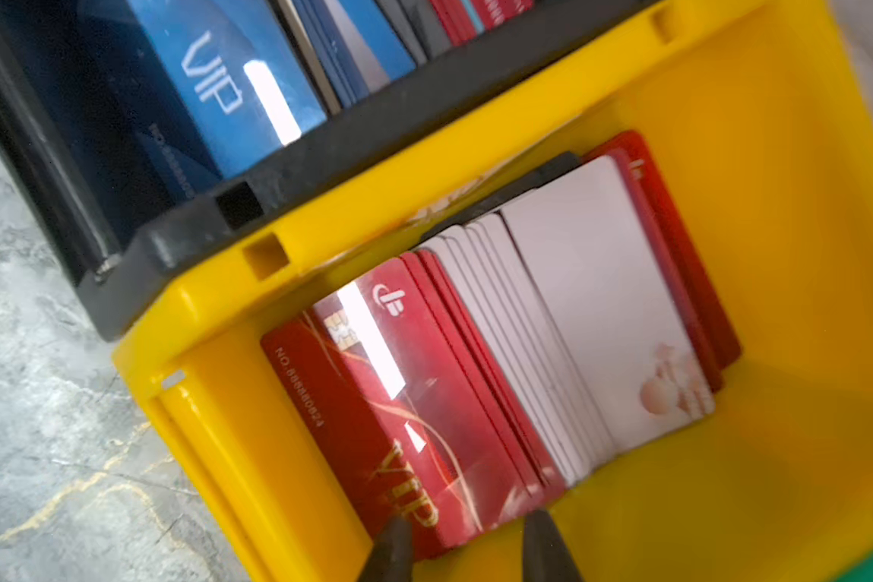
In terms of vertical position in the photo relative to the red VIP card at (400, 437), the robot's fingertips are further down.
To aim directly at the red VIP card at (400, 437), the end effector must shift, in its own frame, down.
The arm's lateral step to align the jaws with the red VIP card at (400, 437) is 18 millimeters to the left.
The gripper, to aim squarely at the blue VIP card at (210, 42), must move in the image up.
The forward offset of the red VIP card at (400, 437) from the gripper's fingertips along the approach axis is 58 millimeters.
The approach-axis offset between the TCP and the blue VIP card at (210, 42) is 94 millimeters.
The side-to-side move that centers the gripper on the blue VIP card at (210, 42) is 70 millimeters to the left.
